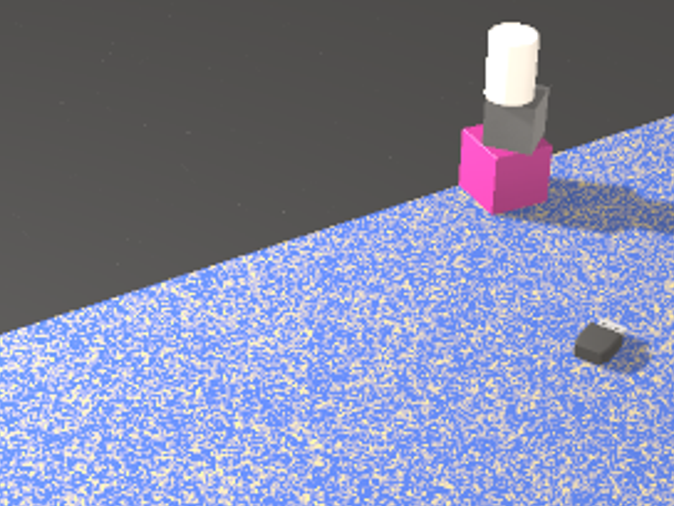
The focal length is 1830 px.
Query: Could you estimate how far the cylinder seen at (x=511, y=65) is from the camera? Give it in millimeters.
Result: 946 mm
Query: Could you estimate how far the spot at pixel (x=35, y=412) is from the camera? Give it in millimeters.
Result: 834 mm
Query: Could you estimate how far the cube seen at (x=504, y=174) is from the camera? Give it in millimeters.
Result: 976 mm
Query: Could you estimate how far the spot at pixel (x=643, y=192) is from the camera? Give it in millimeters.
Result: 1013 mm
